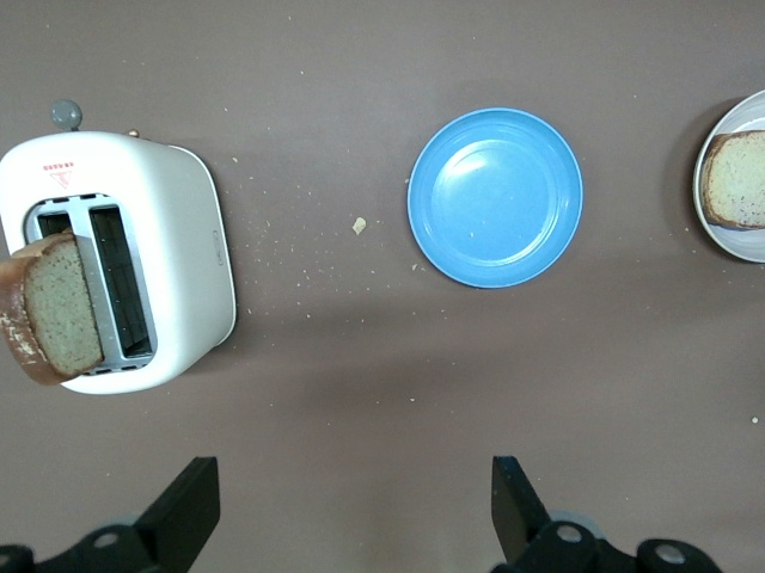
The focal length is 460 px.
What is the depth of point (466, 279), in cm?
53.9
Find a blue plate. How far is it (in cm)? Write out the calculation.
Location: (495, 182)
Edge pixels: (495, 109), (495, 287)
Size in the image = 287 - 109 = 178 px
True size ≈ 19.9 cm
Depth = focal length × true size / size in the image = 460 × 19.9 / 178 = 51.4 cm
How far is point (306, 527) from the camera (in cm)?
61.2
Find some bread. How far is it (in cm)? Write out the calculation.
Location: (46, 310)
Edge pixels: (28, 245), (61, 381)
Size in the image = √((61 - 28)² + (381 - 245)²) = 140 px
True size ≈ 10.3 cm
Depth = focal length × true size / size in the image = 460 × 10.3 / 140 = 33.8 cm
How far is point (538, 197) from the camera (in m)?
0.532
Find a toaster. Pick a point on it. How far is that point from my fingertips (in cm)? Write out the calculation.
Where the fingertips would meet: pixel (357, 466), depth ≈ 16.4 cm
Toaster: pixel (136, 199), depth ≈ 37.2 cm
Forward = object depth - fingertip depth = 37.2 - 16.4 = 20.8 cm
Right of the fingertips ≈ -19.2 cm
Down from the fingertips ≈ -13.6 cm
Distance = √(forward² + right² + down²) = √(20.8² + (-19.2)² + (-13.6)²) = 31.4 cm
